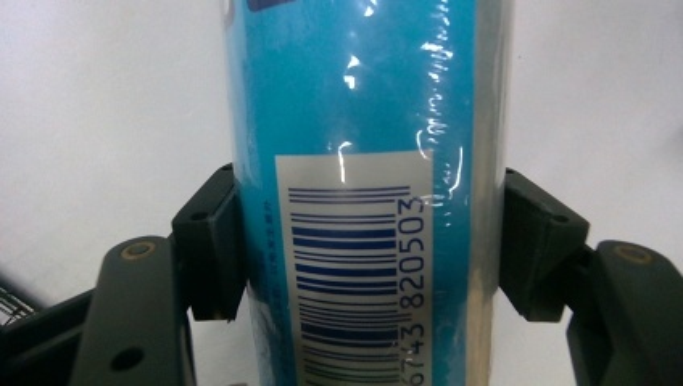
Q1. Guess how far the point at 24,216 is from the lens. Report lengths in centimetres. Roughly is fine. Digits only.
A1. 15

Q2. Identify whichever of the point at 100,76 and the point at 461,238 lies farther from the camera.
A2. point at 100,76

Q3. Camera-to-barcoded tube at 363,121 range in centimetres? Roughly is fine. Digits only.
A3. 6

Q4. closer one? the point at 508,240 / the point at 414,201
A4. point at 414,201

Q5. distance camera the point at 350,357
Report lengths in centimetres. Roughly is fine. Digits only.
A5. 7

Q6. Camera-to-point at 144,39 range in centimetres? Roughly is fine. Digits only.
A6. 15

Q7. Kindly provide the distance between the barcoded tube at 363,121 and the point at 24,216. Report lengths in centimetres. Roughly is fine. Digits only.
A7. 17

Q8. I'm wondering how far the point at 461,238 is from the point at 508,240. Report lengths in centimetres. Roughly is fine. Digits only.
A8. 3

